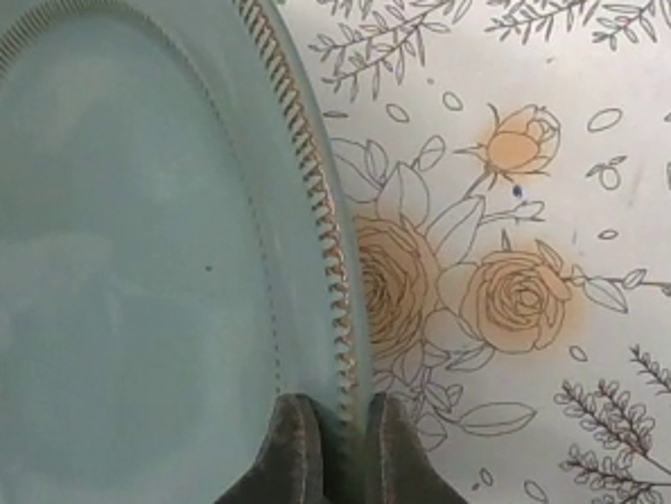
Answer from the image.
**Estimate the camera's range to pixel <265, 134>. (Unit: cm)**
15.0 cm

**How far back from the lens is pixel <473, 319>, in cm?**
22.8 cm

**Compute the depth of pixel <459, 37> in camera coordinates. (Unit: cm)**
23.1 cm

**What depth would a depth sensor at the camera report for pixel <570, 333>, in cm?**
21.6 cm

**please estimate depth for pixel <663, 150>
(Unit: cm)**
20.7 cm

**In the actual world, pixel <561, 48> is how far from pixel <473, 319>, in cm?**
7.1 cm

**From where this photo was taken, how far away is pixel <561, 48>, in cm?**
21.8 cm

